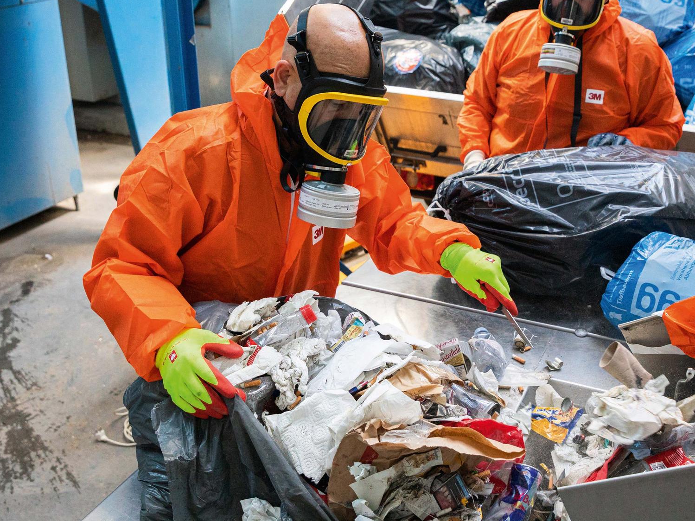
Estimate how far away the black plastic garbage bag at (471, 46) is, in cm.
393.0
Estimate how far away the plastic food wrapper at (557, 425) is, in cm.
165.0
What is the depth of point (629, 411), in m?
1.512
